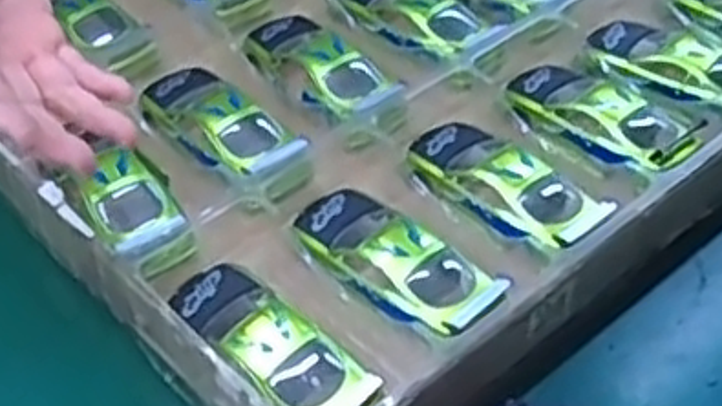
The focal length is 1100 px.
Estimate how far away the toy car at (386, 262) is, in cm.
58.3
